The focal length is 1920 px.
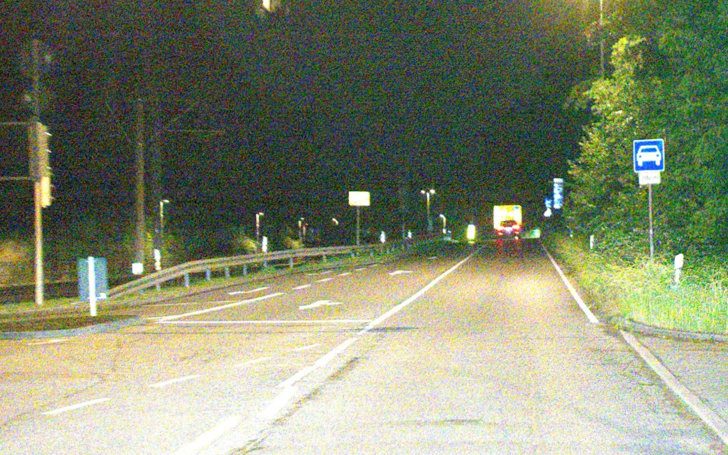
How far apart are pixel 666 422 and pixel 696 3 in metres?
29.8

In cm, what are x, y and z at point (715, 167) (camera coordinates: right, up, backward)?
(641, 109, -3476)

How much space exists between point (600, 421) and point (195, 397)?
13.8 ft

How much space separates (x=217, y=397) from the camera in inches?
715

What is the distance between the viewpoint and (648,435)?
1494 centimetres

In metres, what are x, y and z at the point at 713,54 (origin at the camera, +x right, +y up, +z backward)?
(6.44, 3.17, -35.22)

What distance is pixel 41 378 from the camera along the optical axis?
804 inches

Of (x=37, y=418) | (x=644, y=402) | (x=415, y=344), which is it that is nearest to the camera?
(x=37, y=418)

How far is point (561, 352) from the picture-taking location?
81.3 ft

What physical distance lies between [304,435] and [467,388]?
175 inches

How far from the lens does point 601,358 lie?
2355 centimetres

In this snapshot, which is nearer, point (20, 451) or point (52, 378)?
point (20, 451)

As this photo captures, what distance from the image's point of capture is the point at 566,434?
14995 mm

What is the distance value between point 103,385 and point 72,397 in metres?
1.36

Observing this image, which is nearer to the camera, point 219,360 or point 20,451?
point 20,451

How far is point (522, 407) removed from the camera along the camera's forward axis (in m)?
17.1

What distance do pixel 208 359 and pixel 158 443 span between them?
9.22 metres

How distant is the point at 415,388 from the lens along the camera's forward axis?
19279 mm

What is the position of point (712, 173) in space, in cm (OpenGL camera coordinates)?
(651, 100, -3576)

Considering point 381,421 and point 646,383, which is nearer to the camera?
point 381,421

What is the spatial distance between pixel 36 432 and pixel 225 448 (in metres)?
1.82

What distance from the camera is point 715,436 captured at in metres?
14.7

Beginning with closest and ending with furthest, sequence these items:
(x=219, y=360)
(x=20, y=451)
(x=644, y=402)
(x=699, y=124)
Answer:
(x=20, y=451)
(x=644, y=402)
(x=219, y=360)
(x=699, y=124)
